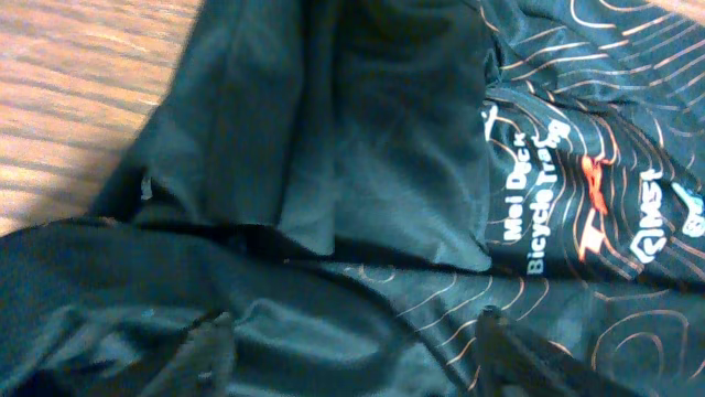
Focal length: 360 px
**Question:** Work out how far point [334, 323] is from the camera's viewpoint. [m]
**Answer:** It's roughly 0.142 metres from the lens.

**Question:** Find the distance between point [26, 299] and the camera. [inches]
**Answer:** It's roughly 3.7 inches from the lens.

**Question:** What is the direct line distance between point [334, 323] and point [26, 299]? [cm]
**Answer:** I'd say 9.5 centimetres.

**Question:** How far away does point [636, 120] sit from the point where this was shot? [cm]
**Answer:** Roughly 16.9 centimetres from the viewpoint.

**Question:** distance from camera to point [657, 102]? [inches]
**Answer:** Maybe 6.6 inches.

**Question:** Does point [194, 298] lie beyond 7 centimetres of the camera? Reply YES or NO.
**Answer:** YES

